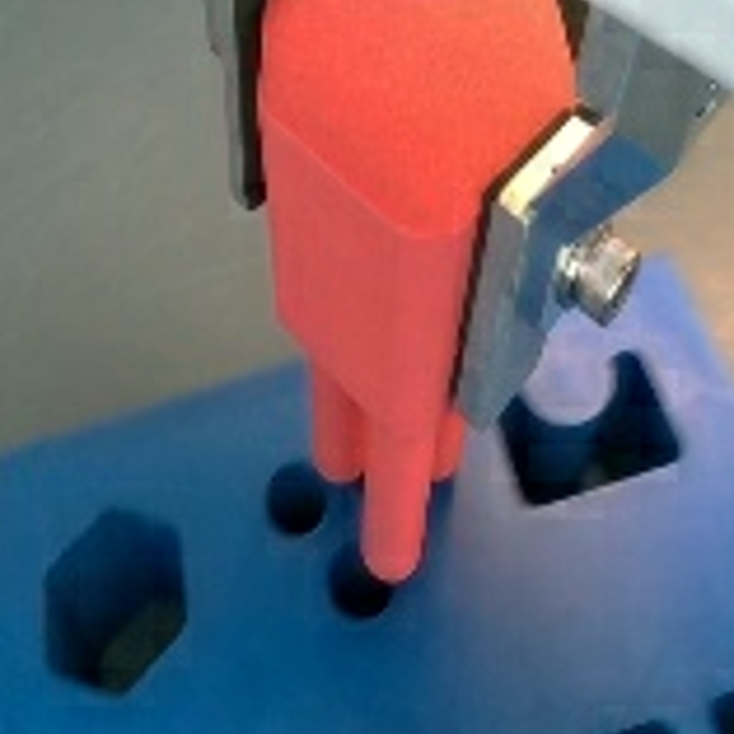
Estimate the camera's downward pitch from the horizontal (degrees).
52 deg
